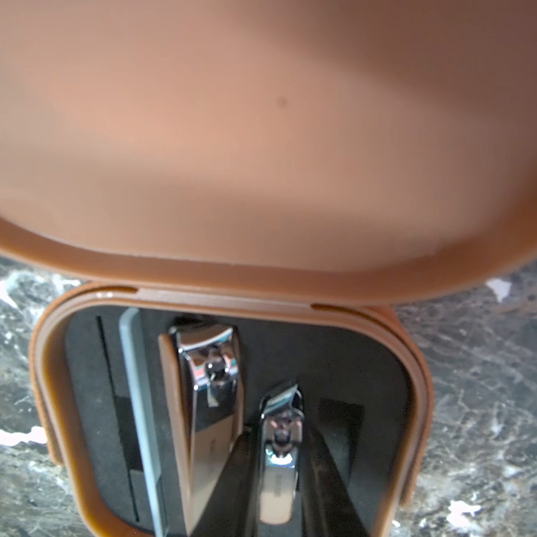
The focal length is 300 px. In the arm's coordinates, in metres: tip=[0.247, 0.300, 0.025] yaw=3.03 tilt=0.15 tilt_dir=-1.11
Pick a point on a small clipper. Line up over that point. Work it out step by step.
Small clipper: pixel (279, 459)
Spot straight below the gripper: (279, 447)
Gap right in the image ≈ 0.001 m
Gap up in the image ≈ 0.004 m
Image right, in the arm's axes = (cos(yaw), sin(yaw)) = (cos(3.03), sin(3.03)) = (-0.994, 0.111)
Image up, in the arm's axes = (-sin(yaw), cos(yaw)) = (-0.111, -0.994)
Move = gap right * image right + gap up * image up = 0.001 * (-0.994, 0.111) + 0.004 * (-0.111, -0.994) = (-0.001, -0.004) m
New position = tip + move = (0.247, 0.300) + (-0.001, -0.004) = (0.246, 0.296) m
Length of the move = sqrt((-0.001)^2 + (-0.004)^2) = 0.004 m
Lined up before the move (within 0.02 m)? 0.004 < 0.02, so yes
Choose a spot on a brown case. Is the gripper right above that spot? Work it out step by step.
Brown case: pixel (420, 394)
Spot straight below the gripper: (279, 447)
Gap right in the image ≈ 0.037 m
Gap up in the image ≈ 0.026 m
Image right, in the arm's axes = (cos(yaw), sin(yaw)) = (cos(3.03), sin(3.03)) = (-0.994, 0.111)
Image up, in the arm's axes = (-sin(yaw), cos(yaw)) = (-0.111, -0.994)
Move = gap right * image right + gap up * image up = 0.037 * (-0.994, 0.111) + 0.026 * (-0.111, -0.994) = (-0.040, -0.022) m
New position = tip + move = (0.247, 0.300) + (-0.040, -0.022) = (0.207, 0.278) m
Length of the move = sqrt((-0.040)^2 + (-0.022)^2) = 0.046 m
Lined up (within 0.02 m)? 0.046 >= 0.02, so no
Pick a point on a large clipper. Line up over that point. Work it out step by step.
Large clipper: pixel (209, 401)
Spot straight below the gripper: (279, 447)
Gap right in the image ≈ -0.018 m
Gap up in the image ≈ 0.022 m
Image right, in the arm's axes = (cos(yaw), sin(yaw)) = (cos(3.03), sin(3.03)) = (-0.994, 0.111)
Image up, in the arm's axes = (-sin(yaw), cos(yaw)) = (-0.111, -0.994)
Move = gap right * image right + gap up * image up = -0.018 * (-0.994, 0.111) + 0.022 * (-0.111, -0.994) = (0.015, -0.024) m
New position = tip + move = (0.247, 0.300) + (0.015, -0.024) = (0.262, 0.276) m
Length of the move = sqrt(0.015^2 + (-0.024)^2) = 0.028 m
Lined up before the move (within 0.02 m)? 0.028 >= 0.02, so no
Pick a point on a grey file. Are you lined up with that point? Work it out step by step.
Grey file: pixel (139, 394)
Spot straight below the gripper: (279, 447)
Gap right in the image ≈ -0.039 m
Gap up in the image ≈ 0.020 m
Image right, in the arm's axes = (cos(yaw), sin(yaw)) = (cos(3.03), sin(3.03)) = (-0.994, 0.111)
Image up, in the arm's axes = (-sin(yaw), cos(yaw)) = (-0.111, -0.994)
Move = gap right * image right + gap up * image up = -0.039 * (-0.994, 0.111) + 0.020 * (-0.111, -0.994) = (0.037, -0.024) m
New position = tip + move = (0.247, 0.300) + (0.037, -0.024) = (0.284, 0.276) m
Length of the move = sqrt(0.037^2 + (-0.024)^2) = 0.044 m
Lined up (within 0.02 m)? 0.044 >= 0.02, so no
